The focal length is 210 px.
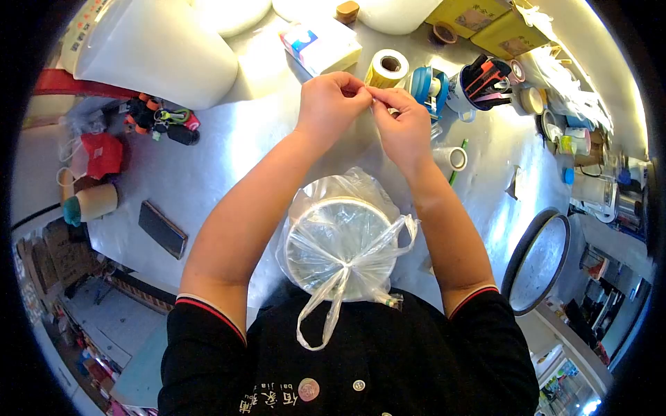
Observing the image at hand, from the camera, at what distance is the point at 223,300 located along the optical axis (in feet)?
0.619

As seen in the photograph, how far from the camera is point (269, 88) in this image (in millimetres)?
343

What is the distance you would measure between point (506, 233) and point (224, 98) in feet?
2.413

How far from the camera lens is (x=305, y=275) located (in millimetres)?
226

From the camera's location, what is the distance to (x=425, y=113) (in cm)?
22.0

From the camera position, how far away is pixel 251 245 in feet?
0.706

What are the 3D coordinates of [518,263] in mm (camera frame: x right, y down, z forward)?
(547, 153, 443)

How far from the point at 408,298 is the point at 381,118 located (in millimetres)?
384

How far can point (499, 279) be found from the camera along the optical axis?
0.459 m

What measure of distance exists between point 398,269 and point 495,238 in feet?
0.906

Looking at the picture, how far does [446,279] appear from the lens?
0.271 m

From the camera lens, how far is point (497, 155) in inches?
15.80

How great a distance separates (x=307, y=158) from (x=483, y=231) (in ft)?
1.459

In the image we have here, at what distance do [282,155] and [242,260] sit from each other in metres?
0.122

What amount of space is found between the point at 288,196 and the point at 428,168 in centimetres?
16.7

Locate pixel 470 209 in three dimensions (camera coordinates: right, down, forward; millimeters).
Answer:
(306, -4, 409)

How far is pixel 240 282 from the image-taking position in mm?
213

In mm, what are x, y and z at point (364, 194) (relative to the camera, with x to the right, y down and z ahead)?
(35, -20, 246)
